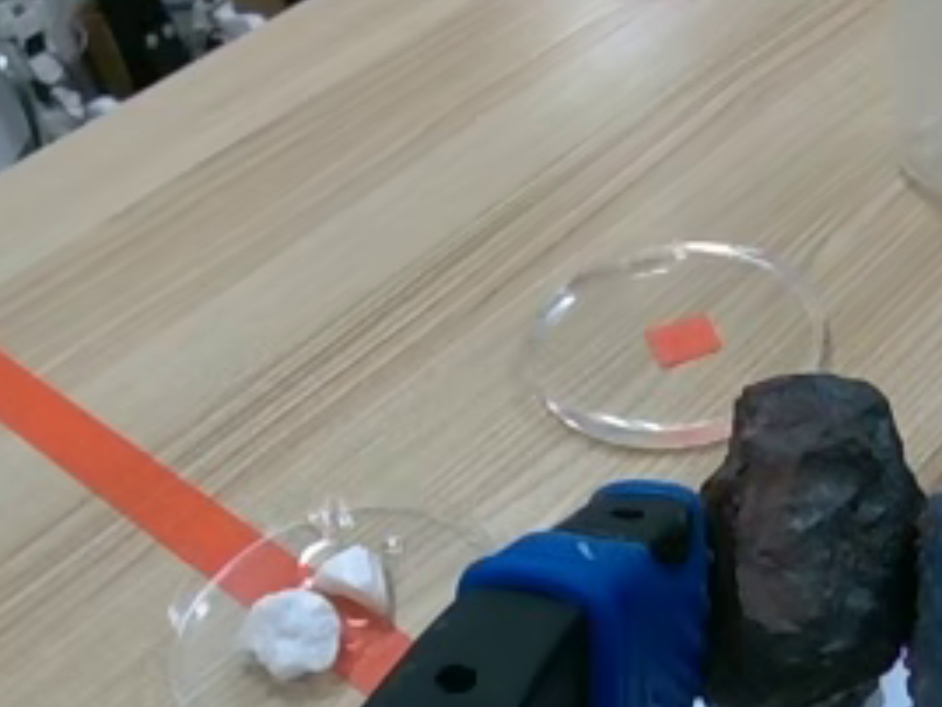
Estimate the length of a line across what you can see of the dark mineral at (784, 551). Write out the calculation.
Physical span ≈ 2.1 cm
Edge pixels: (712, 551), (912, 551)
Span in the image = 912 - 712 = 200 px
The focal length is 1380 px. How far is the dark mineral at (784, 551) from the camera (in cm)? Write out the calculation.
Distance = focal length * physical span / span in the image = 1380 * 2.1 / 200 = 14.5 cm
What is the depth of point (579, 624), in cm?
11.6
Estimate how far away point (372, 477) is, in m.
0.405
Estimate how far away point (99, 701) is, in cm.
35.8
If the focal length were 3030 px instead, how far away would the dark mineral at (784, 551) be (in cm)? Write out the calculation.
Distance = focal length * physical span / span in the image = 3030 * 2.1 / 200 = 31.8 cm
